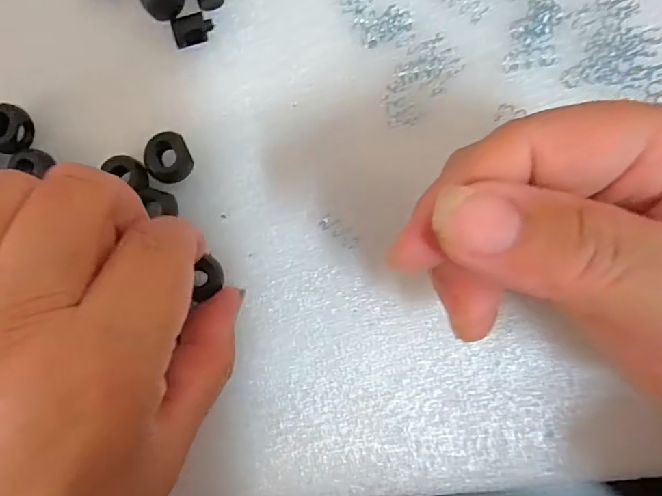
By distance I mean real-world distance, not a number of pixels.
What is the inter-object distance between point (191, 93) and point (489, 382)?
154mm

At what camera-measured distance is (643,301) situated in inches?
4.36

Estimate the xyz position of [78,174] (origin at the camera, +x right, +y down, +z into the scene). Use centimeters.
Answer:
(-6.4, -1.9, 11.6)

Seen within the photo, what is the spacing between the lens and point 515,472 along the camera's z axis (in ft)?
0.626

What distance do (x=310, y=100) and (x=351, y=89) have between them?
0.015 meters

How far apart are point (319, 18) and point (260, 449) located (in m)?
0.162

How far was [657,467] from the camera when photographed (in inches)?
7.54

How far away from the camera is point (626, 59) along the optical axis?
0.635ft

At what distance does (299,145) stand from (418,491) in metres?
0.138

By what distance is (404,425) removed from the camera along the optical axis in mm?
186

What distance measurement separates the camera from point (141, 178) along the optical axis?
0.559 ft

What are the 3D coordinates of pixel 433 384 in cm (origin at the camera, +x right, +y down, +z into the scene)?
(3.7, 5.2, 18.8)

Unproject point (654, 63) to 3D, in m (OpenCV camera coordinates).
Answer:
(0.106, -0.061, 0.194)

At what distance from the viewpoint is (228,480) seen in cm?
17.8

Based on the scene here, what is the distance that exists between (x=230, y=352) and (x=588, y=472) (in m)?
0.144

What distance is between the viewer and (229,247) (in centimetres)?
18.1

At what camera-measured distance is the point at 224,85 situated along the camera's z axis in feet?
0.600

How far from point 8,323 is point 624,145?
0.142 m
